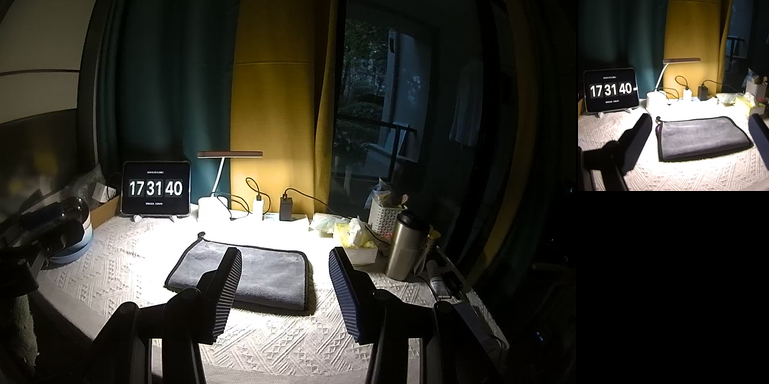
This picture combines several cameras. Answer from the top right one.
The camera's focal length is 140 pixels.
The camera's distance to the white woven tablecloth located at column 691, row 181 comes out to 31.5 centimetres.
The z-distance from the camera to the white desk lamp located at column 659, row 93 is 64.0 centimetres.
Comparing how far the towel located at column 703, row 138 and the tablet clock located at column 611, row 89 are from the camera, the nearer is the towel.
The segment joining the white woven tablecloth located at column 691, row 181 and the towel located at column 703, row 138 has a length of 17.5 centimetres.
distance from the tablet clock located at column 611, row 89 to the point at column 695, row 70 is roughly 40.4 centimetres
